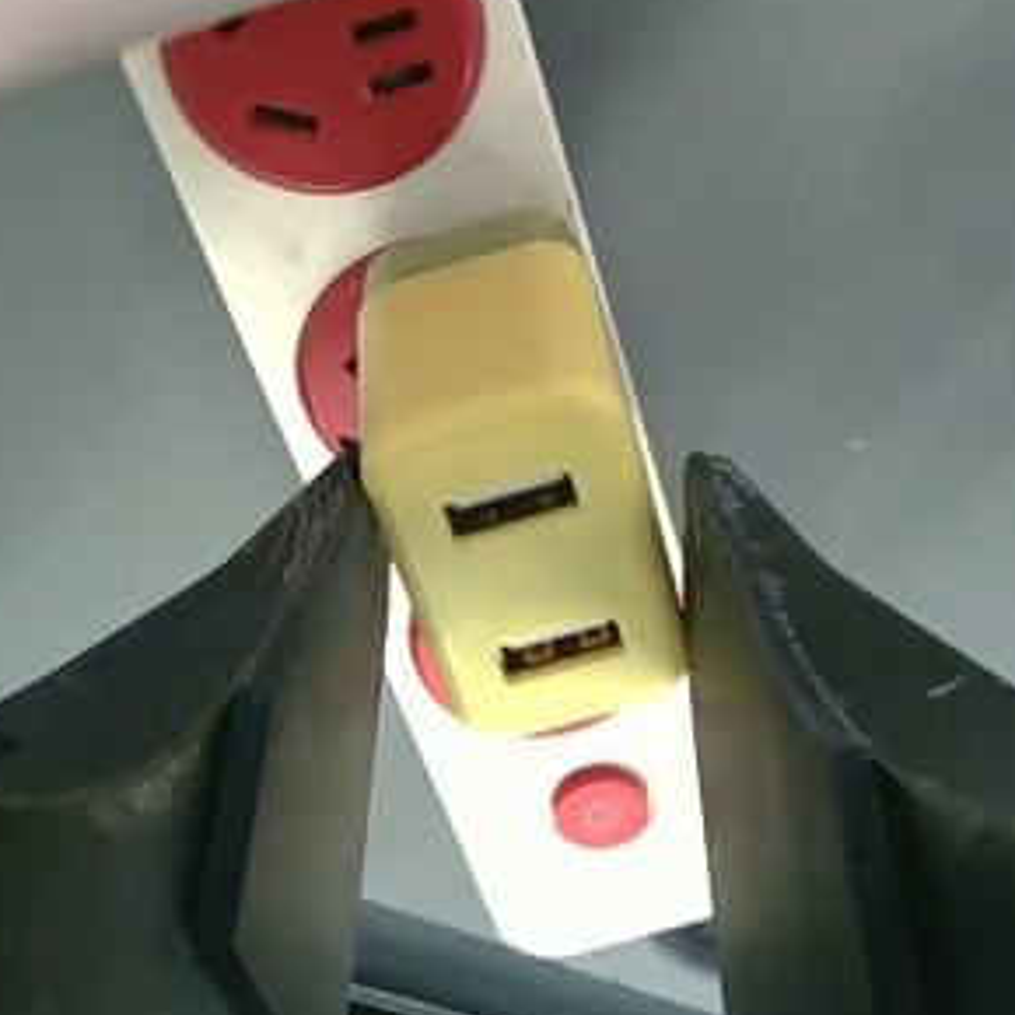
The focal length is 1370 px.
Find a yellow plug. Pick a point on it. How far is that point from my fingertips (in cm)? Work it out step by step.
Where the fingertips would meet: pixel (534, 490), depth ≈ 14.9 cm
Yellow plug: pixel (502, 470), depth ≈ 13.0 cm
Forward = object depth - fingertip depth = 13.0 - 14.9 = -1.9 cm
Right of the fingertips ≈ -0.3 cm
Down from the fingertips ≈ -0.4 cm
Distance = √(forward² + right² + down²) = √((-1.9)² + (-0.3)² + (-0.4)²) = 2.0 cm
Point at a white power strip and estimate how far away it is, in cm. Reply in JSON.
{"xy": [278, 243], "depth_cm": 16.2}
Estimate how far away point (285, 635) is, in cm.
9.4
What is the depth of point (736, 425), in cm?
26.4
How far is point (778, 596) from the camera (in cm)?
10.2
